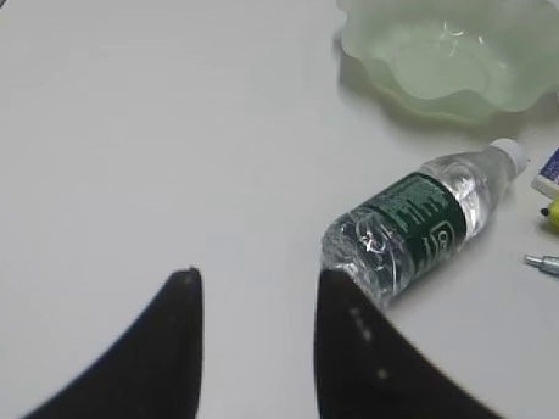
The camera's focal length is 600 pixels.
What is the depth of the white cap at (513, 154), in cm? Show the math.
True size ≈ 2.7 cm
Edges: (501, 139), (524, 168)
Size in the image = √((524 − 501)² + (168 − 139)²) = 37 px
Distance from the camera = focal length × true size ÷ size in the image = 600 × 2.7 ÷ 37 = 43.8 cm
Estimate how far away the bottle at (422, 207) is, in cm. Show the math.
True size ≈ 5.5 cm
Edges: (401, 179), (456, 250)
Size in the image = √((456 − 401)² + (250 − 179)²) = 90 px
Distance from the camera = focal length × true size ÷ size in the image = 600 × 5.5 ÷ 90 = 36.7 cm
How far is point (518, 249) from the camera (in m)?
0.441
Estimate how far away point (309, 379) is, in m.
0.364
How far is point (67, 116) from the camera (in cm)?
49.7
